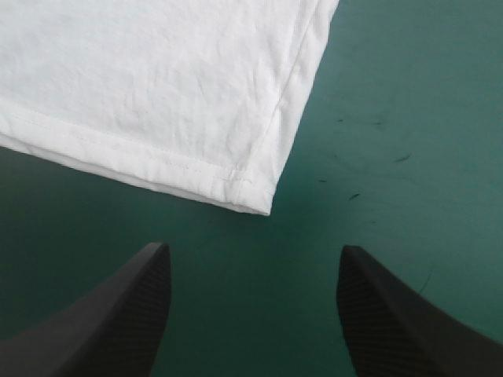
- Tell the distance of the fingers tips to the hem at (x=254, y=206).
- 0.077 m
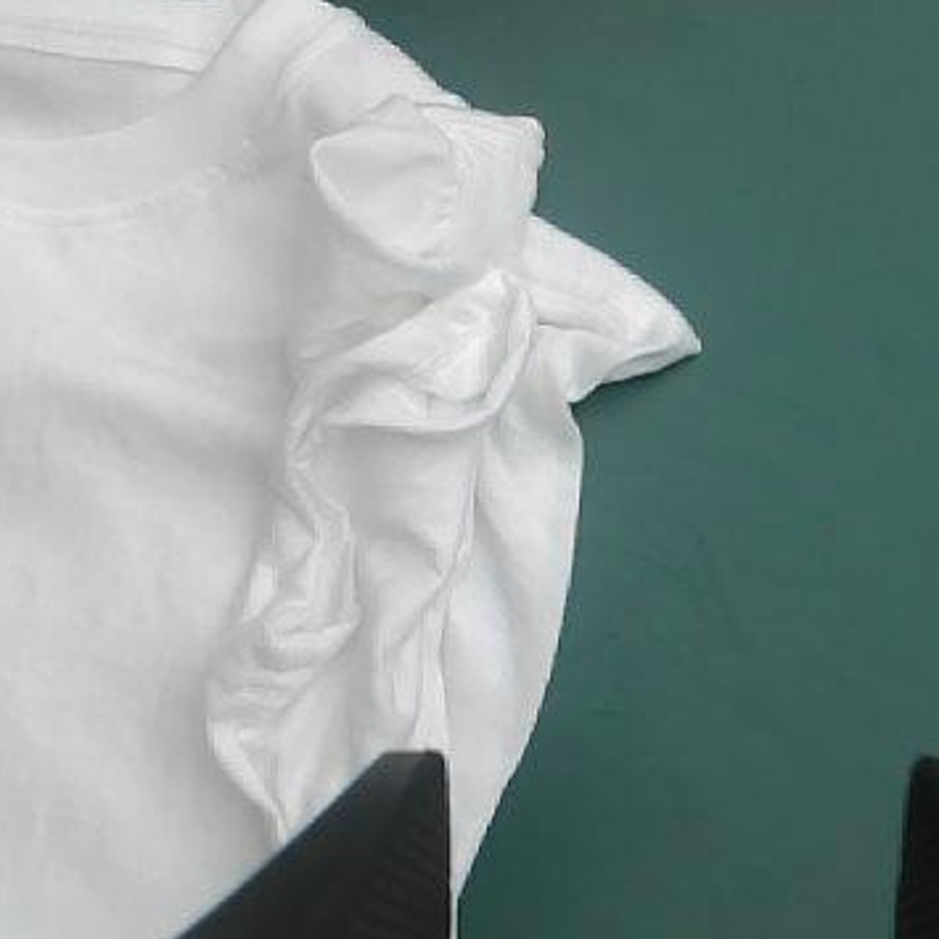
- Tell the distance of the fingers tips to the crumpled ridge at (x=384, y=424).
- 0.216 m
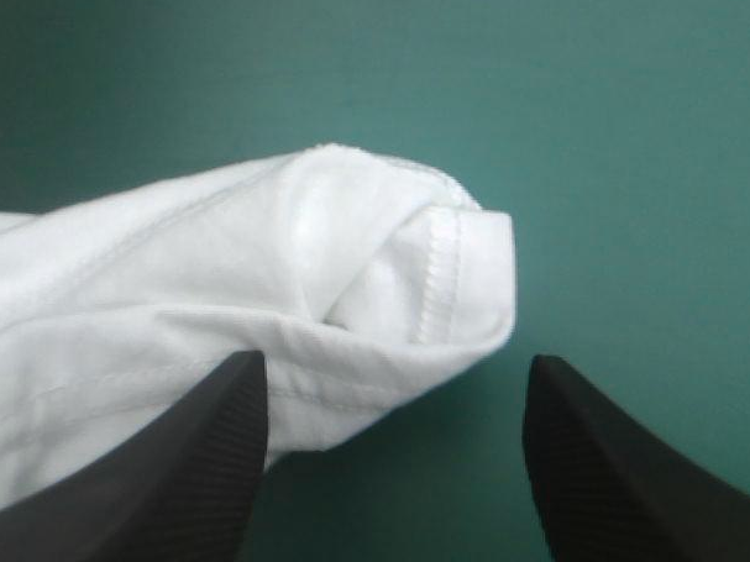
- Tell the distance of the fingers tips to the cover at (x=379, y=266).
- 0.028 m
